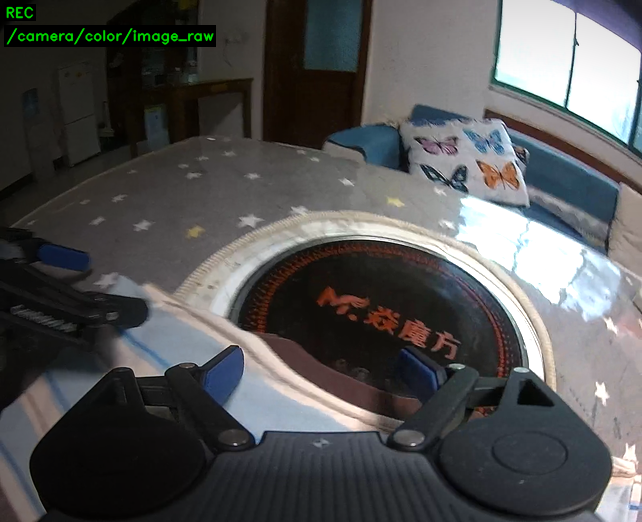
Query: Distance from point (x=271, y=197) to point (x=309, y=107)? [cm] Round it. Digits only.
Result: 216
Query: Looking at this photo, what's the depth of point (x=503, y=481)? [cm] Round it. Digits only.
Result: 4
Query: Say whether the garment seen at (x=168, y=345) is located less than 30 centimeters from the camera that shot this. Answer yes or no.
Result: yes
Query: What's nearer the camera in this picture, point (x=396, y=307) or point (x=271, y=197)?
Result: point (x=396, y=307)
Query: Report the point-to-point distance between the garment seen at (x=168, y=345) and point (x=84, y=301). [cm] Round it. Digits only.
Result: 7
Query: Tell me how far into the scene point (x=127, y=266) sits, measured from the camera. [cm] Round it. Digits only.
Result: 24
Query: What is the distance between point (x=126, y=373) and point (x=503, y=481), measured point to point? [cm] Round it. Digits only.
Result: 10
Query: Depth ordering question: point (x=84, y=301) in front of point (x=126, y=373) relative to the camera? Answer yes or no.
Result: no
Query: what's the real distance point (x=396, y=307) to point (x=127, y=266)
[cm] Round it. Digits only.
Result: 24
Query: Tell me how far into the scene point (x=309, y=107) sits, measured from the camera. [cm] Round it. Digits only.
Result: 211
